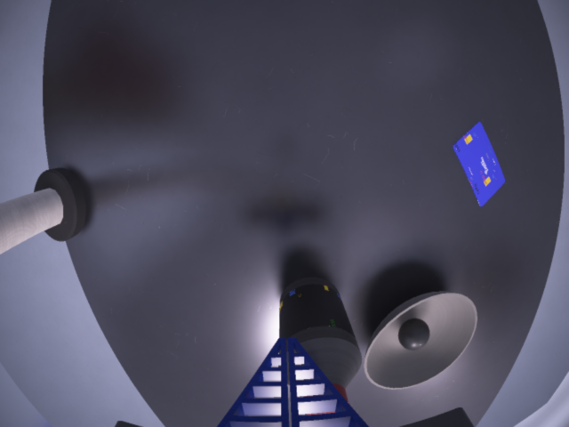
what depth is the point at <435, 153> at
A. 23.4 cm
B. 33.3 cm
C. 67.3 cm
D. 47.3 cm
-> A
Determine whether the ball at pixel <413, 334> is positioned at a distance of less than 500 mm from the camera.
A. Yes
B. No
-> A
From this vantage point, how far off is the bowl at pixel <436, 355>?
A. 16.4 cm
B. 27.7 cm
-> B
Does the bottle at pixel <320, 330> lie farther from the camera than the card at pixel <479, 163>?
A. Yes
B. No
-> B
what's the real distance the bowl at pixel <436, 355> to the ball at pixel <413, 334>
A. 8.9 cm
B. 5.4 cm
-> A
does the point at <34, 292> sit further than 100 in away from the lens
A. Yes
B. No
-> B
